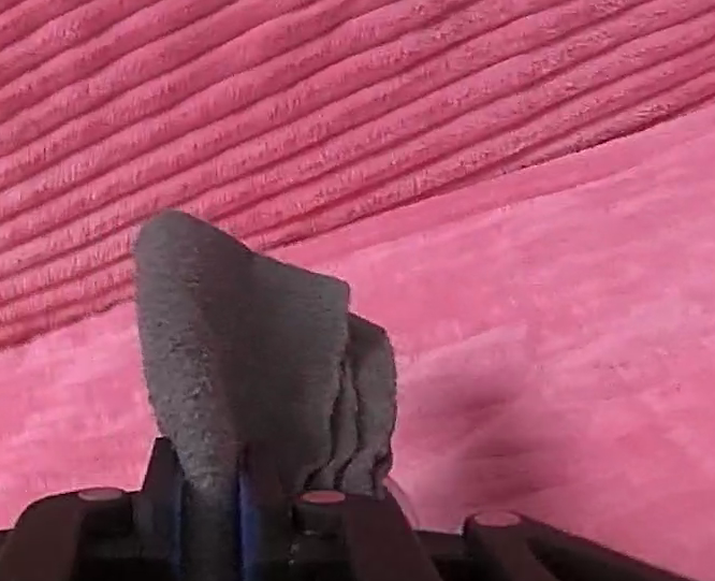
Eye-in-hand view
**Question:** What distance is there between the point at column 411, row 76 and the point at column 116, row 388 in millimeters? Tell me briefly.
**Answer:** Roughly 227 millimeters in a straight line.

**Question:** What distance separates the point at column 411, row 76 from the camera in millimeters? Tell me briefly.
**Answer:** Around 413 millimeters.

**Question:** Distance of the point at column 603, row 209 from the lens in millimeters? Tell me briefly.
**Answer:** Approximately 388 millimeters.

**Question:** Which one is less deep in the scene, the point at column 293, row 408 or the point at column 107, row 131? Tell me briefly.
**Answer:** It's the point at column 293, row 408.

**Question:** depth from camera for the point at column 318, row 8
(in millimeters) Tell me briefly.
**Answer:** Roughly 395 millimeters.

**Question:** distance camera the point at column 116, row 388
(in millimeters) Tell me briefly.
**Answer:** Maybe 406 millimeters.

**Question:** Range to the point at column 77, row 119 in millimeters? Tell me briefly.
**Answer:** Depth: 420 millimeters.

